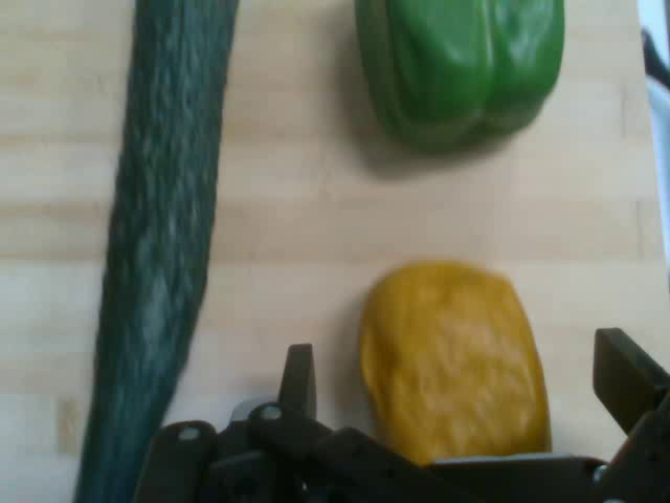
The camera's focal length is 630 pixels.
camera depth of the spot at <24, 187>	9.5 inches
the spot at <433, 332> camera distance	7.2 inches
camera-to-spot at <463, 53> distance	7.5 inches
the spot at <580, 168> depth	9.5 inches
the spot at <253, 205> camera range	9.4 inches
